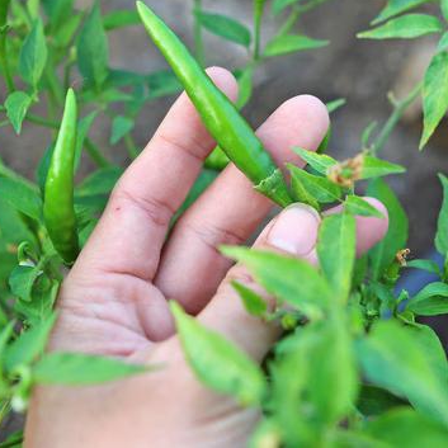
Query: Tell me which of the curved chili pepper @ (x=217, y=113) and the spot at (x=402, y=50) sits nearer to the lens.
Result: the curved chili pepper @ (x=217, y=113)
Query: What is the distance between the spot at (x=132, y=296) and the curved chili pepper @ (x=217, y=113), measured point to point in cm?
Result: 7.0cm
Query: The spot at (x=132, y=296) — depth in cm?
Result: 41.9cm
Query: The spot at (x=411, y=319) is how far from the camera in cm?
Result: 39.7cm
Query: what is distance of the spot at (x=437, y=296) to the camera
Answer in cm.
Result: 40.8cm
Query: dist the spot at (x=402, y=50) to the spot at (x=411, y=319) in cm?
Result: 43.0cm
